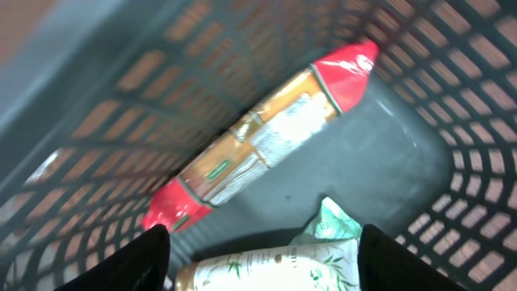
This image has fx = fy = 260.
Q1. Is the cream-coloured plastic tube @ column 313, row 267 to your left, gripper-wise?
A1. no

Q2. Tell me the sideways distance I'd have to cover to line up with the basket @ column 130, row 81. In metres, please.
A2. 0.067 metres left

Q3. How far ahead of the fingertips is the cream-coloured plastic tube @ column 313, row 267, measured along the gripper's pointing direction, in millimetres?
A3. 113 millimetres

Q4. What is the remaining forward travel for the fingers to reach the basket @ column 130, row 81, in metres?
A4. 0.068 metres

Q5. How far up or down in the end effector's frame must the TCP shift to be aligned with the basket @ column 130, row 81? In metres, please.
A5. 0.042 metres up

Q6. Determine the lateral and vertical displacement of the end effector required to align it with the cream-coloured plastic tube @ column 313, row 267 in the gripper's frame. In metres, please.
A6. 0.055 metres right; 0.155 metres down

